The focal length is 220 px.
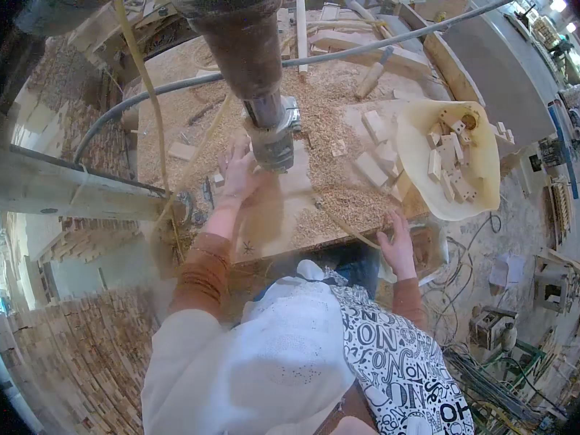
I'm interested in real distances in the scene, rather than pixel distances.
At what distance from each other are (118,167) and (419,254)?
2085 mm

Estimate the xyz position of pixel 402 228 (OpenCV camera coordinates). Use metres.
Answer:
(0.261, 0.026, 0.472)

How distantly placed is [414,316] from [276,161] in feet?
5.350

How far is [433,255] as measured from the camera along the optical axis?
96.4 centimetres

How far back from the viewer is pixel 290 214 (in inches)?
21.80

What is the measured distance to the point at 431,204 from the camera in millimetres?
486

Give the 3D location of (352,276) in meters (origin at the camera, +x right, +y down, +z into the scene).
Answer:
(0.214, 0.202, 0.723)

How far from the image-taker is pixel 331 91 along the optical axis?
23.16 inches

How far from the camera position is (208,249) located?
403 mm

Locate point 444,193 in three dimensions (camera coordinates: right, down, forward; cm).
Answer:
(45.9, -6.8, 54.5)

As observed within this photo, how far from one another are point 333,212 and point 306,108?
28.8 cm

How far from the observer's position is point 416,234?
3.306 ft

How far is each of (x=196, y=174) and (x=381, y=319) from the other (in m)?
0.532

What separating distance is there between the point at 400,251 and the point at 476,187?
0.437 metres

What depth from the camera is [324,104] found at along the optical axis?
55.9 cm

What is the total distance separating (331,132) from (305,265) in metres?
0.349

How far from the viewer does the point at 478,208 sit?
543 millimetres

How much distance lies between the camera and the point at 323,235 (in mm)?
547
